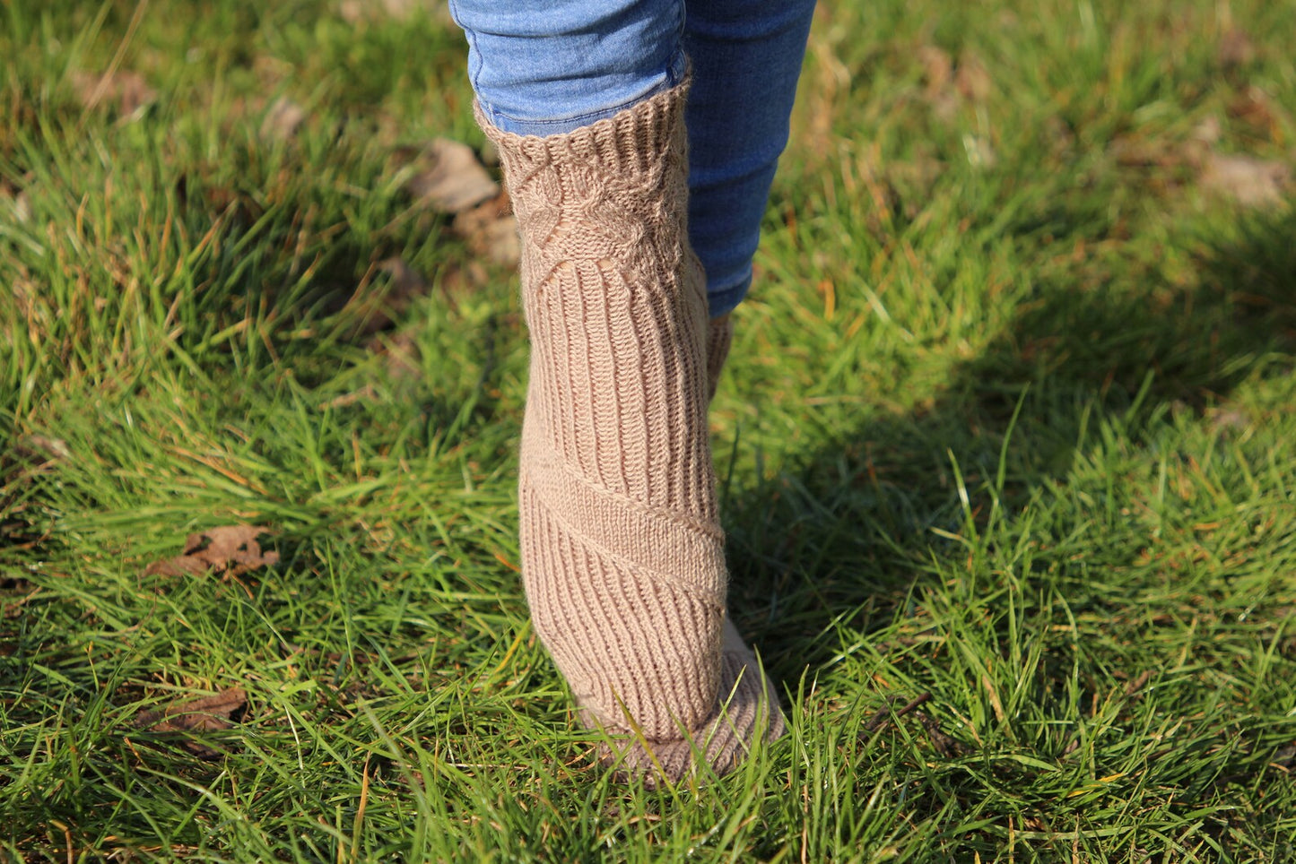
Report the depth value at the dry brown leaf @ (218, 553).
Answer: It's 94.0 centimetres away.
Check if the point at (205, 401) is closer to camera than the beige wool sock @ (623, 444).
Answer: nope
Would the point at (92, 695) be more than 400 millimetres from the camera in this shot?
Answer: yep
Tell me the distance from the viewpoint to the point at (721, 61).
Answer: About 82.0 centimetres from the camera.
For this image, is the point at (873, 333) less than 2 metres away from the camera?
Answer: yep
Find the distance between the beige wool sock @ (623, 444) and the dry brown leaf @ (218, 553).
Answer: My estimate is 30.9 centimetres.
